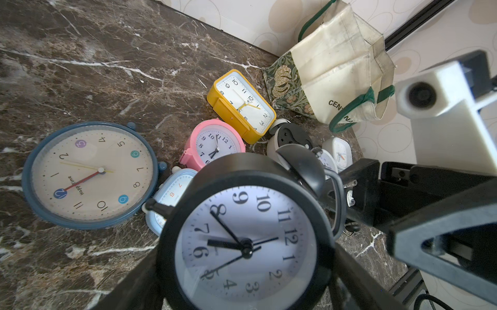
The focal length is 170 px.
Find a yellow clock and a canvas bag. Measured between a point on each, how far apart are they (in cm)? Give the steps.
Yellow clock: pixel (239, 103), depth ≈ 38.2 cm
Canvas bag: pixel (330, 80), depth ≈ 41.6 cm
Offset across the image ≈ 22.6 cm
Depth offset = 41.6 − 38.2 = 3.4 cm
Total distance = √(offset across the image² + depth offset²) = √(22.6² + 3.4²) = 22.9 cm
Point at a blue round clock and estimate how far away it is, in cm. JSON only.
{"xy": [90, 172], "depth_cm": 20.8}
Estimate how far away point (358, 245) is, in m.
0.470
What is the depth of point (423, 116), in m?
0.141
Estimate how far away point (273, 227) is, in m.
0.080
